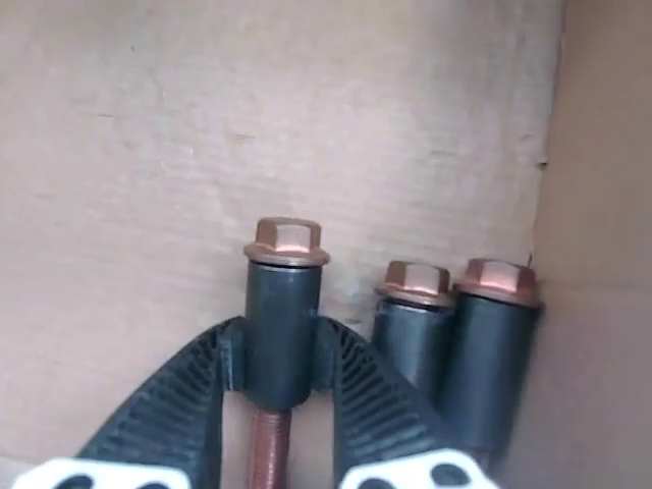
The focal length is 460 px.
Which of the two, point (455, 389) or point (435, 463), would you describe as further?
point (455, 389)

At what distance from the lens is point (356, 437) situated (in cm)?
8.5

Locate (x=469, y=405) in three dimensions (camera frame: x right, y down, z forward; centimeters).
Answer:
(3.6, 4.3, 12.2)

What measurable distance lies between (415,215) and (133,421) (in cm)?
9.7

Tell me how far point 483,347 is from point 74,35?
6.66 inches

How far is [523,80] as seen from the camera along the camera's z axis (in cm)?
14.7

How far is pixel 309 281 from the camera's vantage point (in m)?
0.114

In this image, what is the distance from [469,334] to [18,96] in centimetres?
16.9

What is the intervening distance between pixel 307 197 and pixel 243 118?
0.034 metres

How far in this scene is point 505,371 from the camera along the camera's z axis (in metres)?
0.122

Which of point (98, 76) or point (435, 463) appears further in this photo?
point (98, 76)

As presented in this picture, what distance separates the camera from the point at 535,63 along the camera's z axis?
0.147m

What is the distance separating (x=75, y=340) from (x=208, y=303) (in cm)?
4.6

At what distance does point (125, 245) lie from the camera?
153 millimetres

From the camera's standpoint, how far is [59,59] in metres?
0.161

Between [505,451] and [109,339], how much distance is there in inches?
4.99

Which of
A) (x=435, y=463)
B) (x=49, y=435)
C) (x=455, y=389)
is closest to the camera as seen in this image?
(x=435, y=463)

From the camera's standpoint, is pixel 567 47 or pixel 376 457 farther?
pixel 567 47

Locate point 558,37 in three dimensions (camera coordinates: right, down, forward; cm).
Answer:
(7.2, -6.6, 14.7)

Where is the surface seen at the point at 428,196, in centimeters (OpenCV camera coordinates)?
(3.0, -1.5, 14.6)

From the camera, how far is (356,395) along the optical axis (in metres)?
0.096

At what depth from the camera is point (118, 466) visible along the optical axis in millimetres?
74

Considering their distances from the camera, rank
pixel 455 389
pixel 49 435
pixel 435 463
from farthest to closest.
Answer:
pixel 49 435 > pixel 455 389 > pixel 435 463
